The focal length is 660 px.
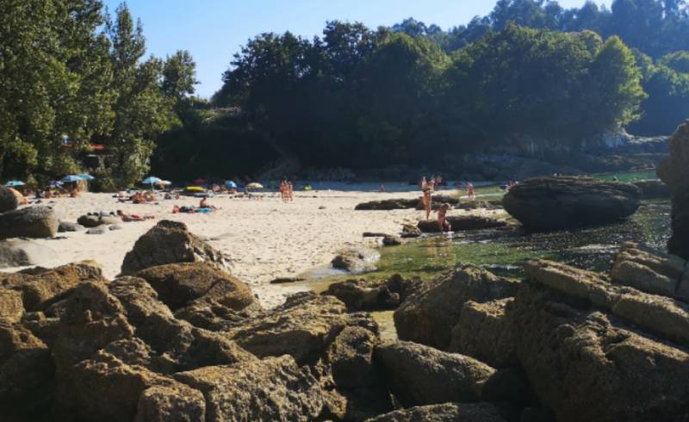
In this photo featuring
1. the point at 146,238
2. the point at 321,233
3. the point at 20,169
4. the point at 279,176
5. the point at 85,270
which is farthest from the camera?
the point at 279,176

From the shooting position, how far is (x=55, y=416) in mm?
5914

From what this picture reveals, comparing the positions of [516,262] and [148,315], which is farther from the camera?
[516,262]

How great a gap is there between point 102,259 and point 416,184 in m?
54.0

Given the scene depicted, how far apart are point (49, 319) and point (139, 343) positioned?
1.79 m

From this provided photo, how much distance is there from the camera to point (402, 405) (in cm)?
683

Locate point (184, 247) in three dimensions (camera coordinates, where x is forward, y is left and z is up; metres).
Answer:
(12.53, 3.04, -0.70)

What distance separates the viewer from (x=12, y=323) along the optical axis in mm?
6844

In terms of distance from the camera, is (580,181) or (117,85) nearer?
(580,181)

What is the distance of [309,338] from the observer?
6.61 meters

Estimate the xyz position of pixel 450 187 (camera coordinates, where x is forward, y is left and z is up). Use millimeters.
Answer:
(66812, -10787, 2402)

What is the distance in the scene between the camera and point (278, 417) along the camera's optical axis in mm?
5480

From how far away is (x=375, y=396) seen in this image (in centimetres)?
669

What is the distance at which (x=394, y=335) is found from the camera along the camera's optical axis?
1048cm

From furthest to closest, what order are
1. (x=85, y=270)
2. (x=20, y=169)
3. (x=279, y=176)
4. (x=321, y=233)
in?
(x=279, y=176) > (x=20, y=169) > (x=321, y=233) > (x=85, y=270)

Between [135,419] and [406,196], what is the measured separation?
47340 mm

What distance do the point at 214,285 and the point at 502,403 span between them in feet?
16.9

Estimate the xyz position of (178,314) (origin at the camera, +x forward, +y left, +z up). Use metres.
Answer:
(8.35, 2.10, -1.32)

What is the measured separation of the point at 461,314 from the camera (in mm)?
8141

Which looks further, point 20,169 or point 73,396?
point 20,169

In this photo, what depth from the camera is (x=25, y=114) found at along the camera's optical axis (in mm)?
25219

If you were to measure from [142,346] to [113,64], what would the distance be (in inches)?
1700

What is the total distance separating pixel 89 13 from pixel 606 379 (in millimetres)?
38671
